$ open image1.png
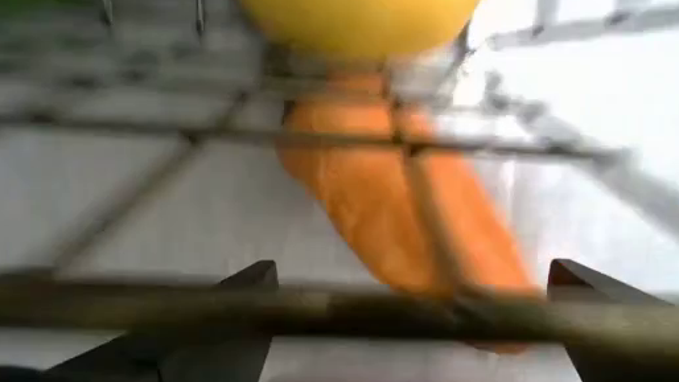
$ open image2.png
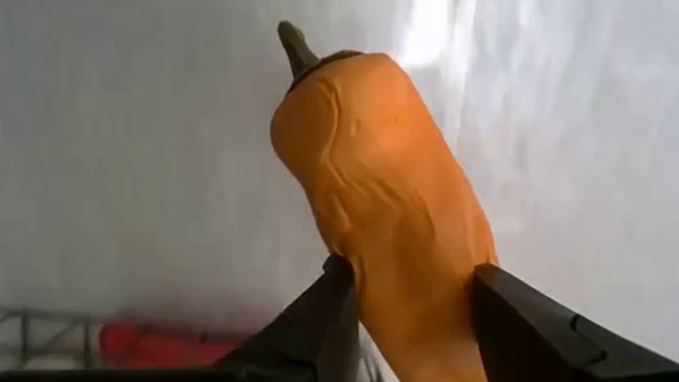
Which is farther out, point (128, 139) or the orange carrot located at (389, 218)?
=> point (128, 139)
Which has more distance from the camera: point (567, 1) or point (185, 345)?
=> point (185, 345)
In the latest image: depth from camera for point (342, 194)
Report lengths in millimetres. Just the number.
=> 97
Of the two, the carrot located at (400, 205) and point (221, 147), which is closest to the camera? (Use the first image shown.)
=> carrot located at (400, 205)
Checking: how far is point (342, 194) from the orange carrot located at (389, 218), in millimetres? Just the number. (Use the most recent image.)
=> 12
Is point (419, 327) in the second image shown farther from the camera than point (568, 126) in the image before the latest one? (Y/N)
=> N
